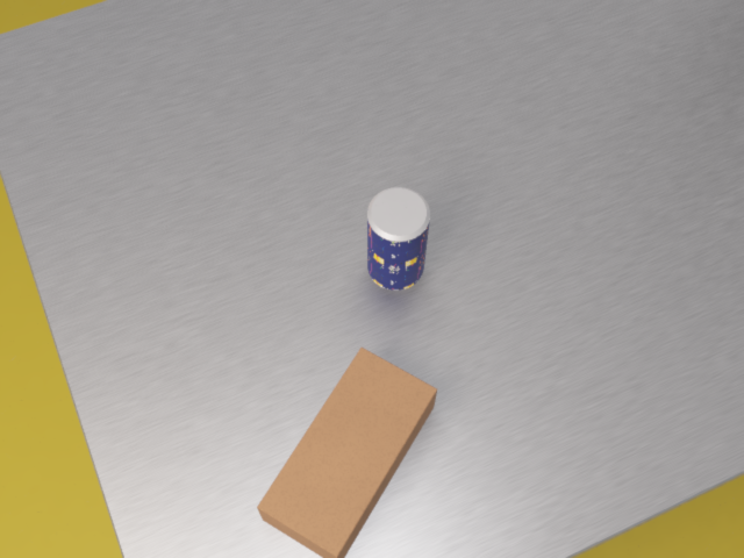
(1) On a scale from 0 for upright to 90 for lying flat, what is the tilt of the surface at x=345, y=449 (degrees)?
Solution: 90
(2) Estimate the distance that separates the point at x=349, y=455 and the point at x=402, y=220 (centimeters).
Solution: 25
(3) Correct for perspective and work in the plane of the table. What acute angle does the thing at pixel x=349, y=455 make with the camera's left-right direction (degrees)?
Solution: 59
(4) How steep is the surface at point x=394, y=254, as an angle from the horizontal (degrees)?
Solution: 90
